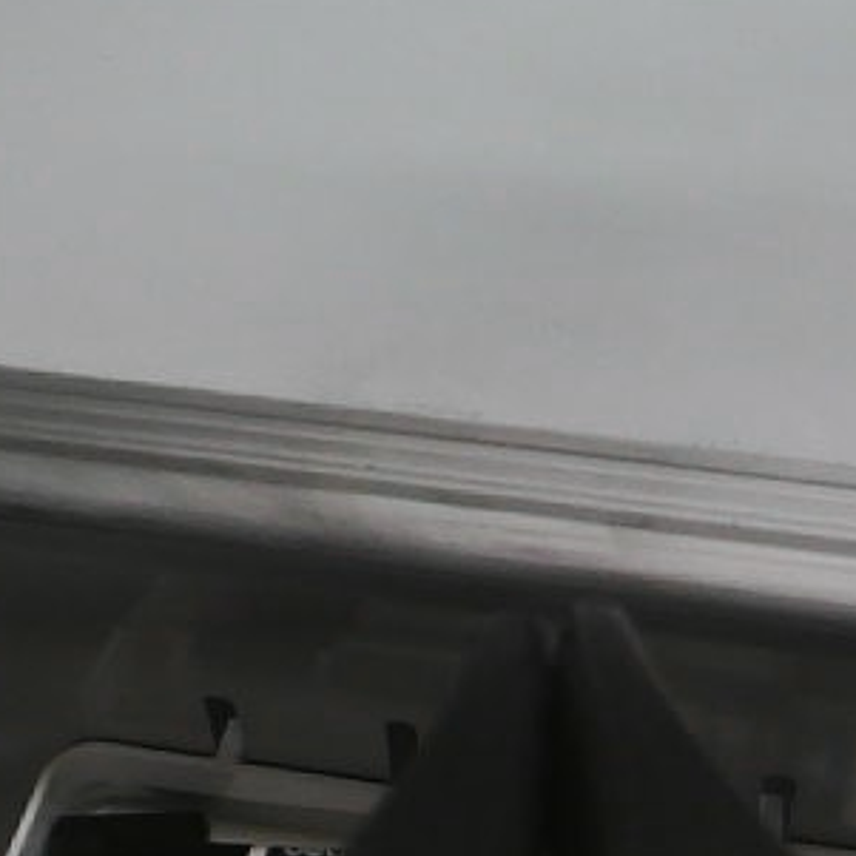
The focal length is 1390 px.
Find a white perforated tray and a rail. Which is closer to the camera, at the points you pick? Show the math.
White perforated tray: pixel (38, 826), depth ≈ 31.5 cm
Rail: pixel (780, 499), depth ≈ 19.9 cm
Depths: 19.9 < 31.5
Answer: rail
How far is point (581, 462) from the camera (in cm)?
20.3
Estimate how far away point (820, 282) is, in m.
0.202
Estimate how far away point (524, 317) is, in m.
0.208
